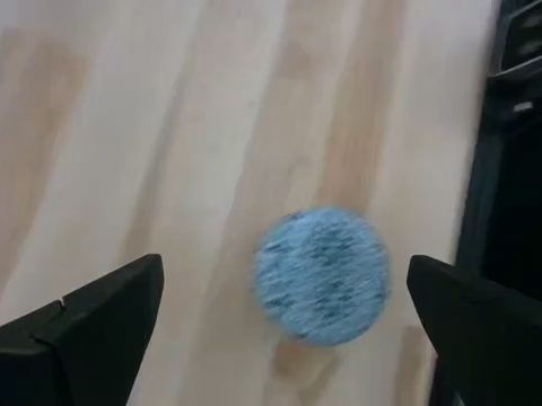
Question: How far is it from the fingertips to the blue puck @ (321, 274)?
Answer: 5.1 cm

